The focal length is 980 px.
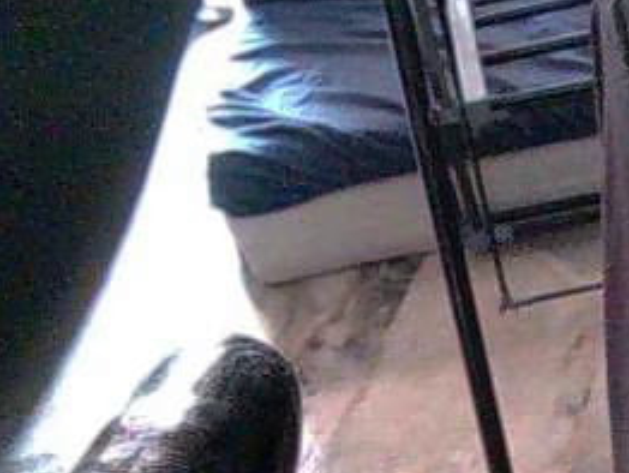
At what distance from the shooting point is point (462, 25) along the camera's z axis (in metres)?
0.66

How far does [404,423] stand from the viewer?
1006mm

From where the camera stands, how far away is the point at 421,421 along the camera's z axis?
1002 mm

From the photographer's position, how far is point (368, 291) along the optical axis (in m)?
1.21

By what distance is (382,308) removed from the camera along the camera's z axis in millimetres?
1174

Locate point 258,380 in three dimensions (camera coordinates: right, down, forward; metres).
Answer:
(-0.005, 0.013, 0.093)

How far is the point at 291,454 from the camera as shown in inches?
3.92

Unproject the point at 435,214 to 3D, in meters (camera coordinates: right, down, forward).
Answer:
(0.074, -0.013, 0.593)

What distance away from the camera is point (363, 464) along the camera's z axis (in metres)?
0.98

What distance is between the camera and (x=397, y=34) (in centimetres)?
56.8

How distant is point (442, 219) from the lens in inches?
23.29
